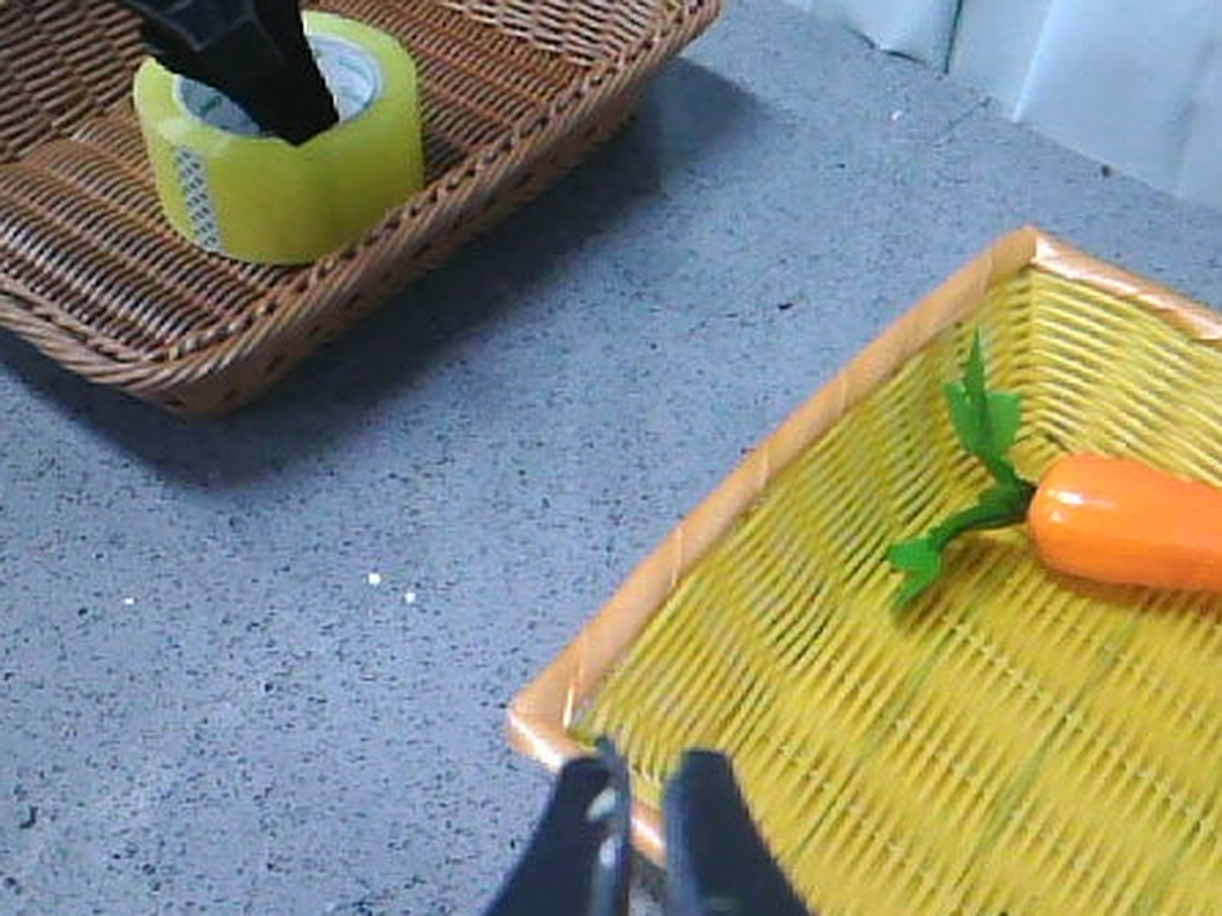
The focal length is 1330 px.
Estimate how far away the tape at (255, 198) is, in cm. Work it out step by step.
True span: about 10.6 cm
Edge pixels: (157, 181), (419, 105)
Apparent span = sqrt((419 - 157)^2 + (181 - 105)^2) = 273 px
Depth = focal length * true span / apparent span = 1330 * 10.6 / 273 = 51.6 cm
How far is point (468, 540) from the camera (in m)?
0.470
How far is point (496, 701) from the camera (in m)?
0.428
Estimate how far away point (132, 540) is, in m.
0.462
